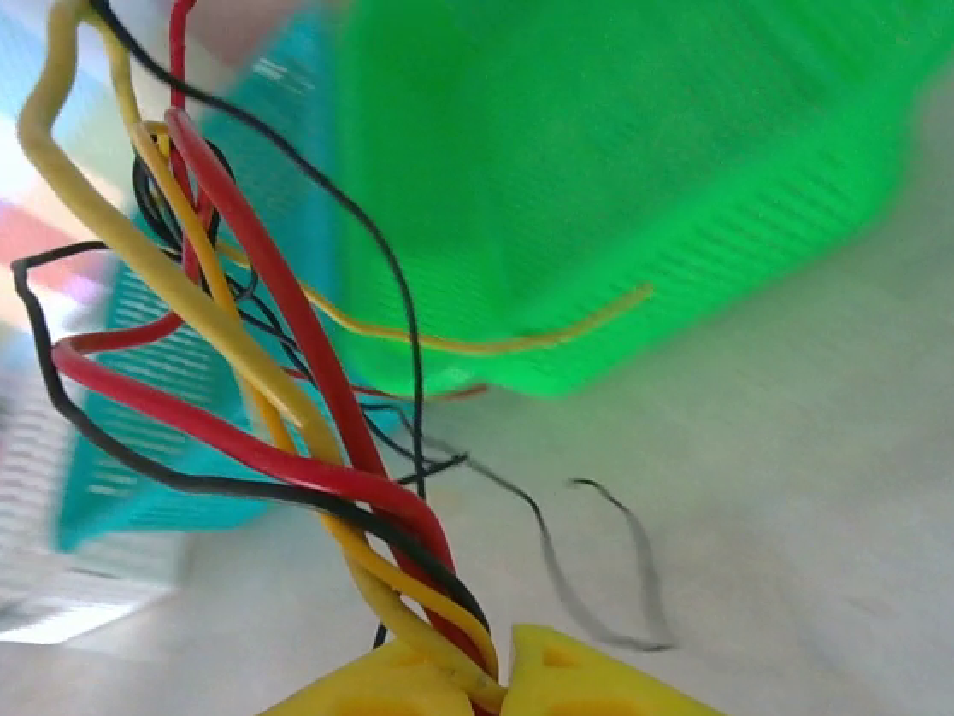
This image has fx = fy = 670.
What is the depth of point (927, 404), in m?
0.234
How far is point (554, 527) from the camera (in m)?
0.310
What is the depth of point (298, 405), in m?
0.071
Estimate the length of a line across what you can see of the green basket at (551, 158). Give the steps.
Real size ≈ 24.1 cm
Edge pixels: (359, 198), (888, 198)
Size in pixels = 888 - 359 = 529 px
